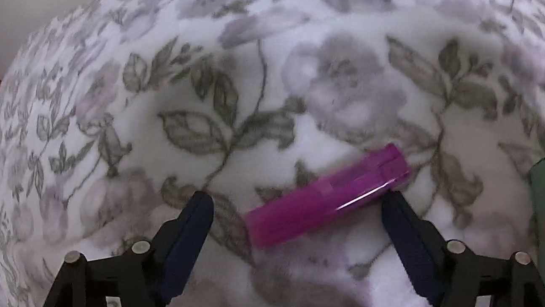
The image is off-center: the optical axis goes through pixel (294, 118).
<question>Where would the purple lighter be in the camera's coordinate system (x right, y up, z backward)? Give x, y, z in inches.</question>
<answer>(0.3, -1.3, -4.2)</answer>
